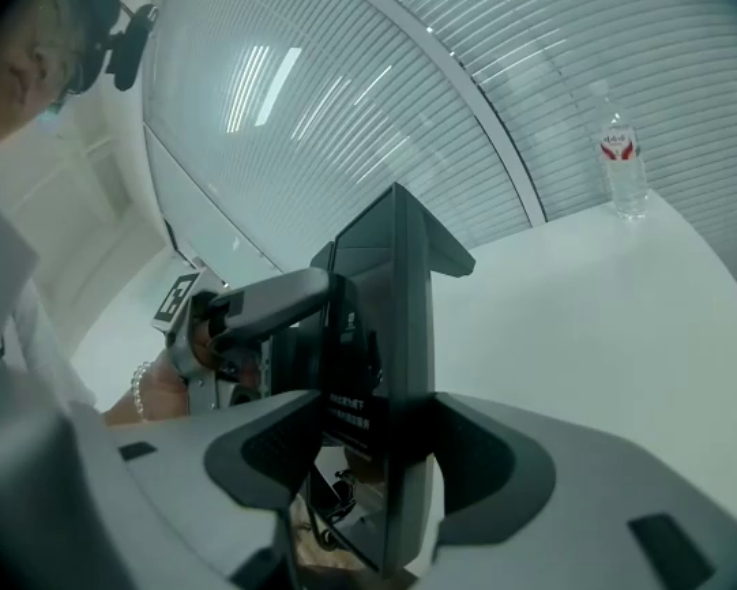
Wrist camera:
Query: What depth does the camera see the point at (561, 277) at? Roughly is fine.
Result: approx. 10 inches
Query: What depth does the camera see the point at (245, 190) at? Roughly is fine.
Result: approx. 31 inches
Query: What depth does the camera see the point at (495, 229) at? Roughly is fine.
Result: approx. 18 inches
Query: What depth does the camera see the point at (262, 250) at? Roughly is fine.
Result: approx. 42 inches
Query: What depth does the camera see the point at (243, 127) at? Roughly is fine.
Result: approx. 22 inches
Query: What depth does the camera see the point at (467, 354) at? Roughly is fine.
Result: approx. 12 inches
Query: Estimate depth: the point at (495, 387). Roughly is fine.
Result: approx. 10 inches
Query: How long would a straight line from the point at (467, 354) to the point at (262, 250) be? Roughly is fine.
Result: approx. 44 inches
